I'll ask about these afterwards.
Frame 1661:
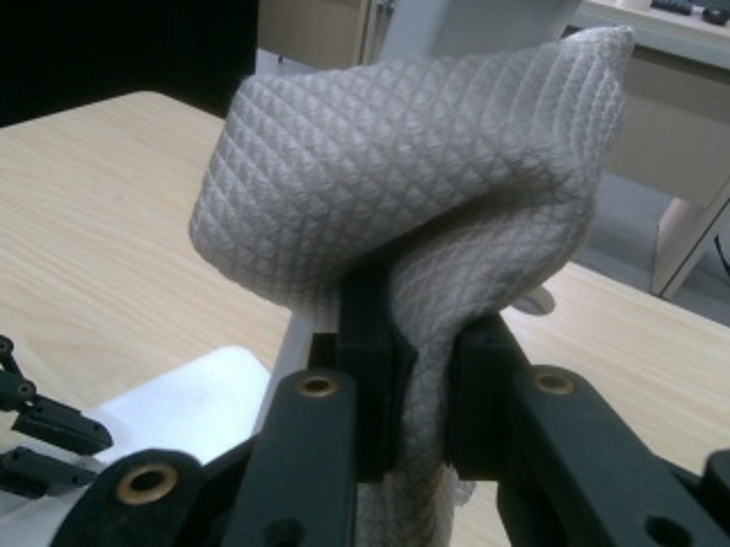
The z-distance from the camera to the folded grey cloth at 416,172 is 7.5 cm.
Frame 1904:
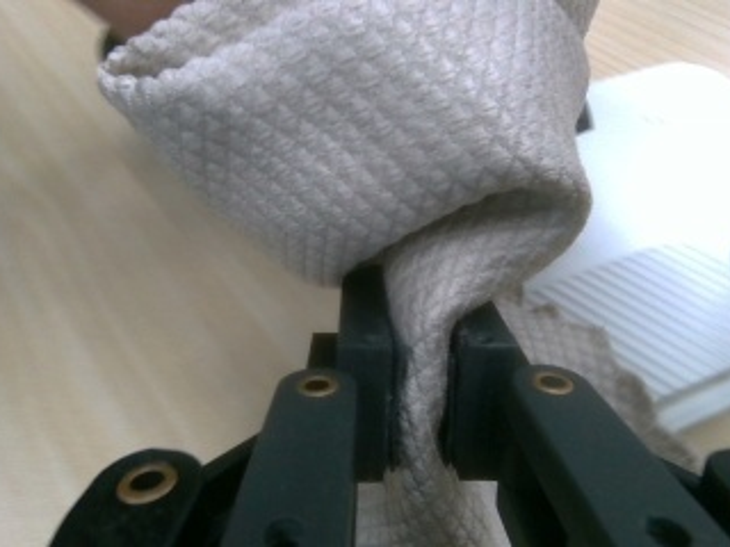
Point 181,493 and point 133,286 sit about 11.7 cm from each other.
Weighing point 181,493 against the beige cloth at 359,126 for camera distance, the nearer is point 181,493.
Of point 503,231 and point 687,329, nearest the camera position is point 503,231.
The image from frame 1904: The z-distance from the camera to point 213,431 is 13.2 cm.
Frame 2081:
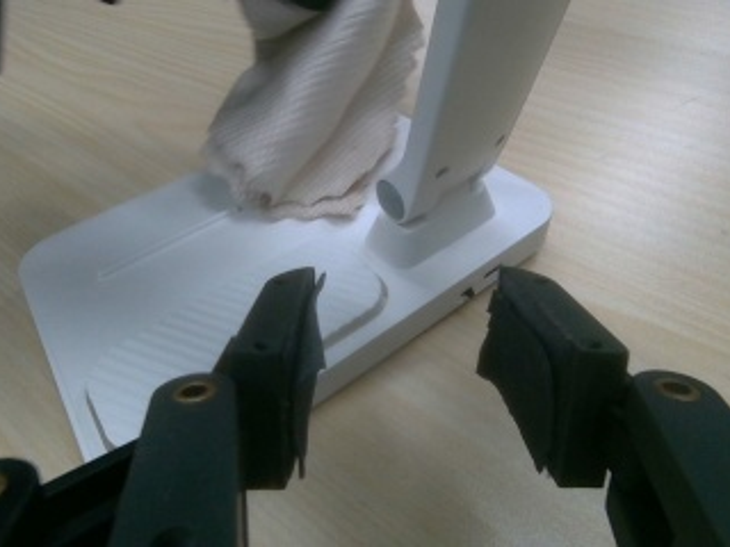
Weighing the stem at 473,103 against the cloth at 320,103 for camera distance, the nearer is the stem.
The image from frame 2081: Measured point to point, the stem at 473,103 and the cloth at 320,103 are 8.1 cm apart.
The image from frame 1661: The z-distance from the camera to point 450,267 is 8.2 cm.
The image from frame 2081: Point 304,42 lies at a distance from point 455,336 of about 11.2 cm.
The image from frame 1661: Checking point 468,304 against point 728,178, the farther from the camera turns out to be point 728,178.
